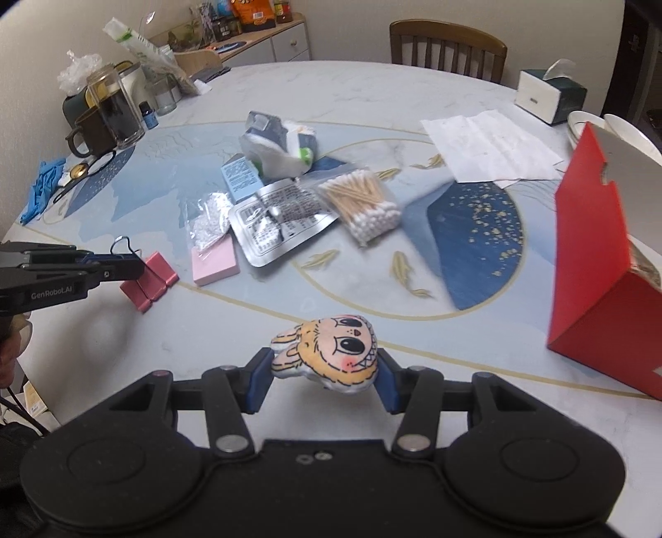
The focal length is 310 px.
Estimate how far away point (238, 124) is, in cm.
43.2
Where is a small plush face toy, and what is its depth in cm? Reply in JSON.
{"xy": [334, 351], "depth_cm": 12.9}
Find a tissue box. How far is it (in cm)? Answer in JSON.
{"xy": [550, 99], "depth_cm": 33.4}
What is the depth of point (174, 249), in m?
0.296
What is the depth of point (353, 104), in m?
0.424
